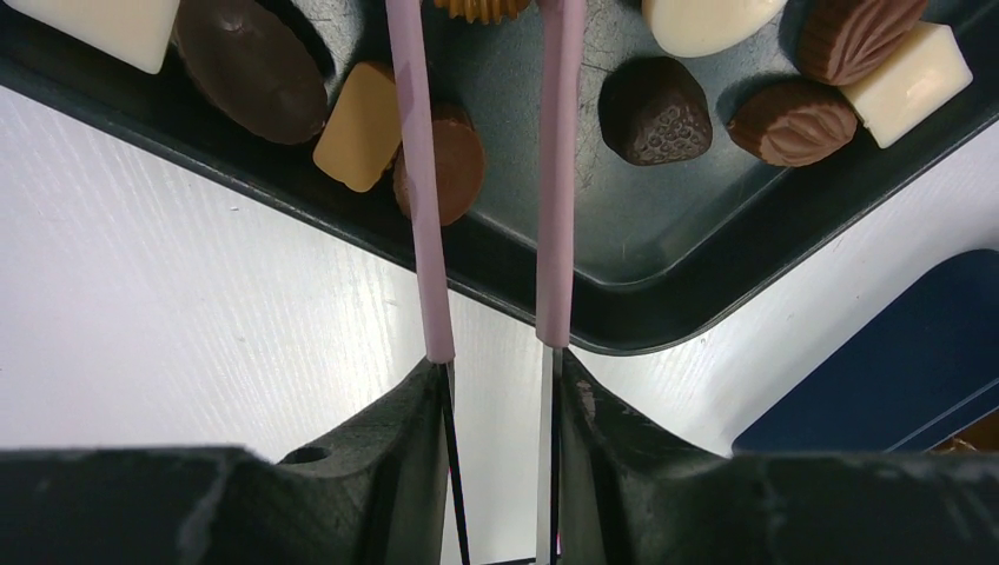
The remaining forward travel before the fingers are even with the tray @ [695, 228] is six centimetres.
In the photo, the tray @ [695, 228] is found to the right of the gripper.
